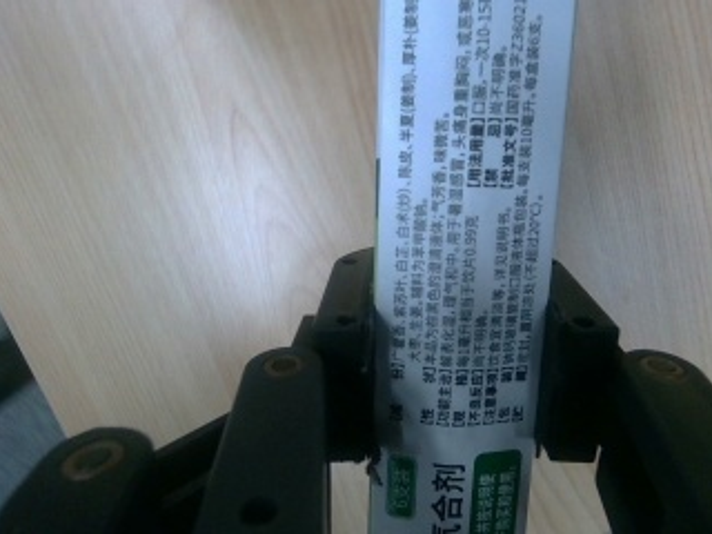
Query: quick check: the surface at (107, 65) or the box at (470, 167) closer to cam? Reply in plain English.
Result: The box at (470, 167) is closest.
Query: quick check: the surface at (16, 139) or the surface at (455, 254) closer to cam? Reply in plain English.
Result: The surface at (455, 254) is closest.
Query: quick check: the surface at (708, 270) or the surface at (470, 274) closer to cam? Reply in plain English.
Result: The surface at (470, 274) is closest.
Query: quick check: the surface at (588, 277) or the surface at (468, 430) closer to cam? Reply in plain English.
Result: The surface at (468, 430) is closest.
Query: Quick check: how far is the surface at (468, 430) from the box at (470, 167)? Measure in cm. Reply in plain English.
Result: Close to 4.5 cm.
